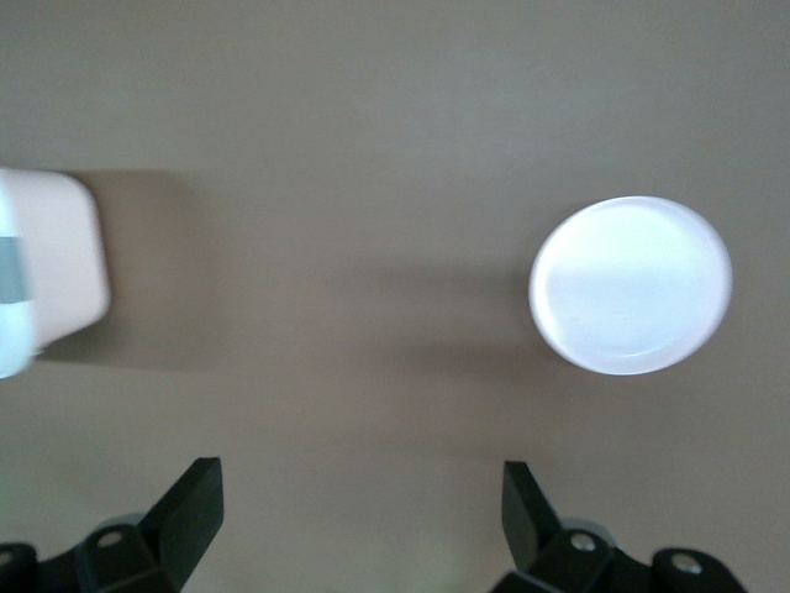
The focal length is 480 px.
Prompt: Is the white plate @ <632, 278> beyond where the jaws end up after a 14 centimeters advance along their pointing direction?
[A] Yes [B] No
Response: [A]

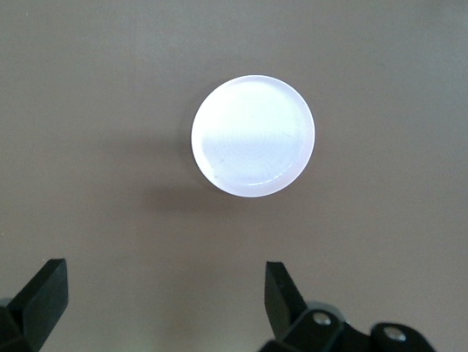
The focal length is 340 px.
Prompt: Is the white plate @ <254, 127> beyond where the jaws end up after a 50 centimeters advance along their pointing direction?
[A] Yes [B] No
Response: [B]

